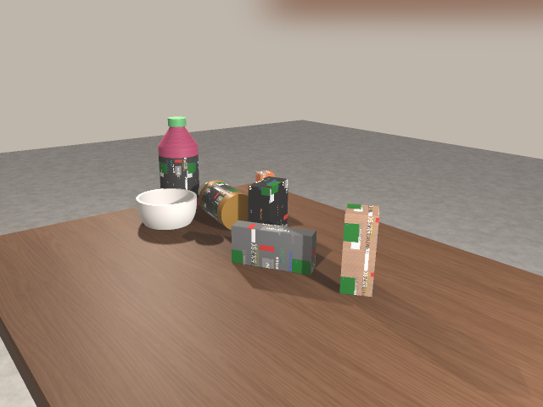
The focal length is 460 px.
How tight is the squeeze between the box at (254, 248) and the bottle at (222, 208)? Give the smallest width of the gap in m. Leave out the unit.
0.084
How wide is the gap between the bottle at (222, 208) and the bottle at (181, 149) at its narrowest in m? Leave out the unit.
0.008
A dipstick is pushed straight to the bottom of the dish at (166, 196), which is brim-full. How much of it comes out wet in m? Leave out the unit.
0.039
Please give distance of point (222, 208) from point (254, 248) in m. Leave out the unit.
0.122
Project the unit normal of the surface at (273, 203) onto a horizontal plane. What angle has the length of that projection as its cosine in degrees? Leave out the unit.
0
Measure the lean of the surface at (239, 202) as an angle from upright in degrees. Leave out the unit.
0
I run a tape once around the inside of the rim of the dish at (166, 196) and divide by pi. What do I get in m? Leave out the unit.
0.083
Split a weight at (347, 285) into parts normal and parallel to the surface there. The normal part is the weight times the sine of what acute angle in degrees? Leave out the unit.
0
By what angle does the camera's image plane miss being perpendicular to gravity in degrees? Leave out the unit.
72
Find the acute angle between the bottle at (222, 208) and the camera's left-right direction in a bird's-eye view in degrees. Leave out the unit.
60
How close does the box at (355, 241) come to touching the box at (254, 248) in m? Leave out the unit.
0.037
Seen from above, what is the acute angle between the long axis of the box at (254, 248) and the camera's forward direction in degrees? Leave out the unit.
72
